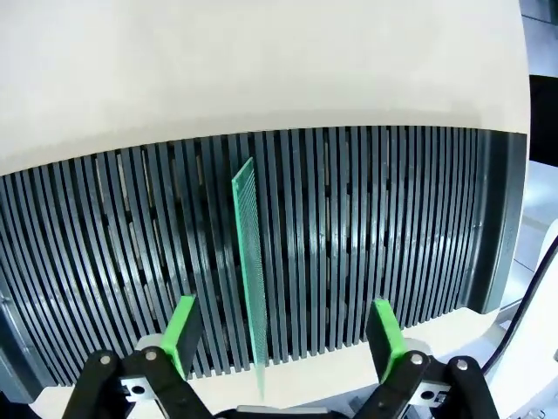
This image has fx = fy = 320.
Question: What is the distance between the camera and the spot at pixel (374, 161)? [cm]
Answer: Approx. 20.4 cm

Question: Which is the far one, the spot at pixel (17, 169) or the spot at pixel (390, 268)?
Answer: The spot at pixel (390, 268)

Question: Estimate the extra distance from the camera to the spot at pixel (469, 280) compared with the spot at pixel (324, 230). [cm]
Answer: Approx. 5.3 cm

Question: How far does the spot at pixel (138, 106) lie from the point of view of this shot? [cm]
Answer: Approx. 17.7 cm

Question: The spot at pixel (17, 169) and the spot at pixel (390, 268): distance? [cm]
Answer: Approx. 29.1 cm

Question: Need depth of the spot at pixel (323, 175) from the camera. [cm]
Answer: Approx. 19.8 cm

